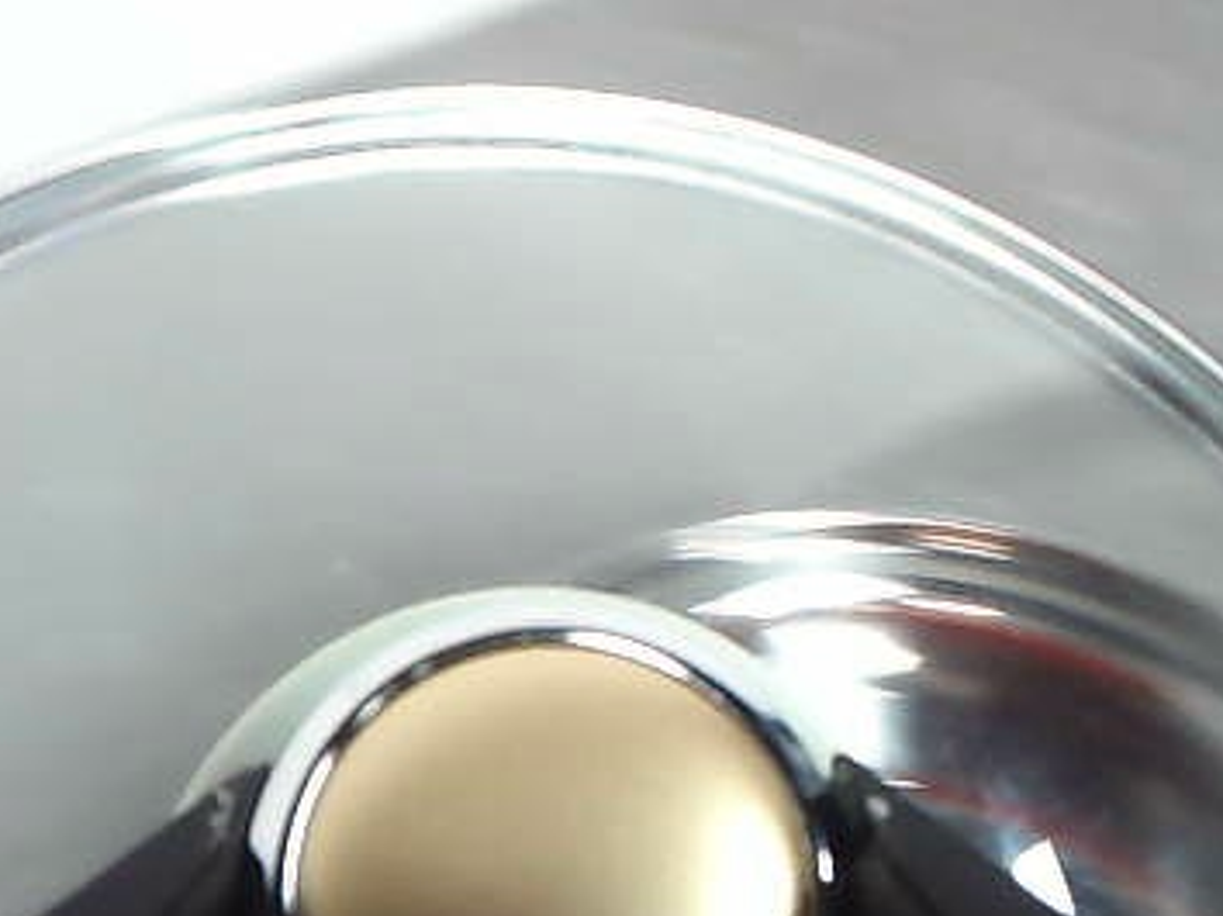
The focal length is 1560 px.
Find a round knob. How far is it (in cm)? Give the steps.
Location: (557, 858)
Opposite edges: (298, 907), (813, 907)
Span in the image = 813 - 298 = 515 px
Physical span ≈ 3.5 cm
Depth = focal length × physical span / span in the image = 1560 × 3.5 / 515 = 10.6 cm
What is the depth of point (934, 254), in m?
0.281
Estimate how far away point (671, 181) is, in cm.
29.7
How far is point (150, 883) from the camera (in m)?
0.106
